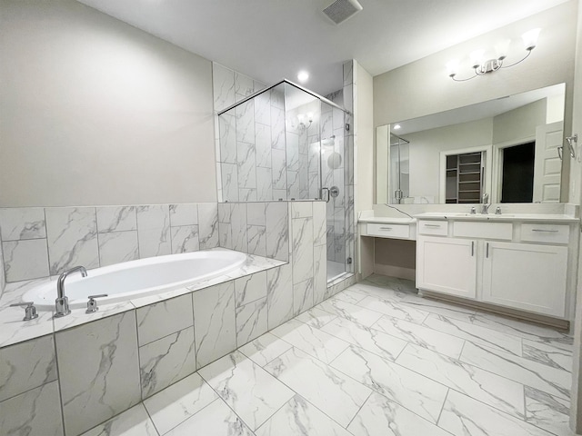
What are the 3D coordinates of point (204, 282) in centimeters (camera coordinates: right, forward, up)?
(-56, 147, -42)

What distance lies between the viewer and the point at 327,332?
1754 mm

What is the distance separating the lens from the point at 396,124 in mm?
2771

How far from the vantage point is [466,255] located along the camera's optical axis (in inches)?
80.0

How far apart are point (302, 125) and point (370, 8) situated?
1.18m

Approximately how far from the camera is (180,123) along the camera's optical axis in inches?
91.0

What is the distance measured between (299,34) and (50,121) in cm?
217

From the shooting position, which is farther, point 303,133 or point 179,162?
point 303,133

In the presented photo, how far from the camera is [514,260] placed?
1809 mm

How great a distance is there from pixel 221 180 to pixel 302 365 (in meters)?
2.09

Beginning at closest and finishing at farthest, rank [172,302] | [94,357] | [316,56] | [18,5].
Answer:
[94,357], [172,302], [18,5], [316,56]

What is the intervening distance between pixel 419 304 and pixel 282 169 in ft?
6.41

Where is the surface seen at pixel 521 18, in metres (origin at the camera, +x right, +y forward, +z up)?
(2.02, 1.99, 1.75)

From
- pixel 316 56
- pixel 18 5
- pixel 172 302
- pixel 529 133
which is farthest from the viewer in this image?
pixel 316 56

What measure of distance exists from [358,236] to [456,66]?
6.66 feet

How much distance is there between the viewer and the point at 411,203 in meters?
2.73

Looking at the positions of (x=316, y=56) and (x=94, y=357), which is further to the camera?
(x=316, y=56)

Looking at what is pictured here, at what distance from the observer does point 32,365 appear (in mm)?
892

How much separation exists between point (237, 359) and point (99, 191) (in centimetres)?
172

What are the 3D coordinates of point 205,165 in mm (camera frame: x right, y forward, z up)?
(-957, 2547, 588)

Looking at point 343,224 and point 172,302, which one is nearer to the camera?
point 172,302

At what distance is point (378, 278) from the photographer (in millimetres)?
2936

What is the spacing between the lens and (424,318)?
1933 mm
